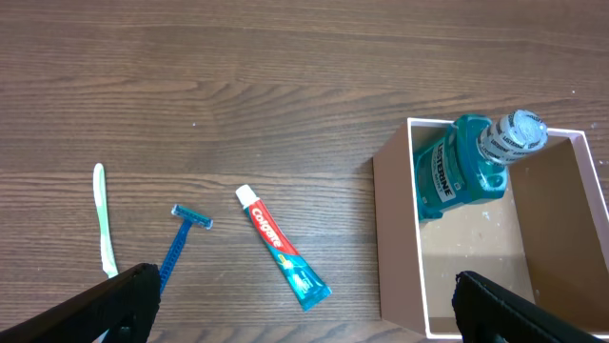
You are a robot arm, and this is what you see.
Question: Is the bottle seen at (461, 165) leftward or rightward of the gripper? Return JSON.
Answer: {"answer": "right"}

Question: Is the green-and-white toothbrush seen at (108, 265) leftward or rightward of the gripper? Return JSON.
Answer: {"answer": "left"}

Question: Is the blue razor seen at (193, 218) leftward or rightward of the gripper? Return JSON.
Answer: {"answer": "left"}

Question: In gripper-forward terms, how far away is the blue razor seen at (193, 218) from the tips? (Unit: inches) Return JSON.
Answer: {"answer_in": 7.7}

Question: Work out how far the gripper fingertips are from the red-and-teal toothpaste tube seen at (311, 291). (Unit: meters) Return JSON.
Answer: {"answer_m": 0.237}

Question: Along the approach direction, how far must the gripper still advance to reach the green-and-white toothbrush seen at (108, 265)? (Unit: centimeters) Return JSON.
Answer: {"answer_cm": 16.1}

